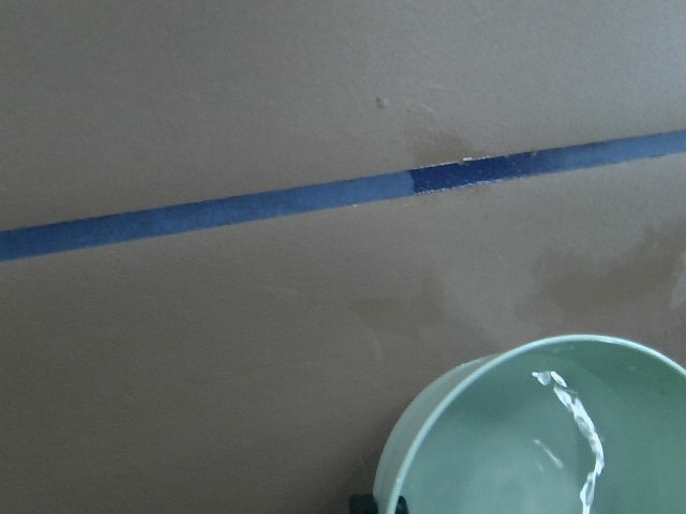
Of point [556, 34] and point [155, 50], which is a longer way from the camera? Point [556, 34]
Between point [451, 359] and point [155, 50], what's the distance in cm? 15.6 centimeters
How much distance separates the camera from point [491, 492] in cm? 18.5 centimeters
What's the camera depth reading for point [261, 142] in cm? 18.1 centimeters
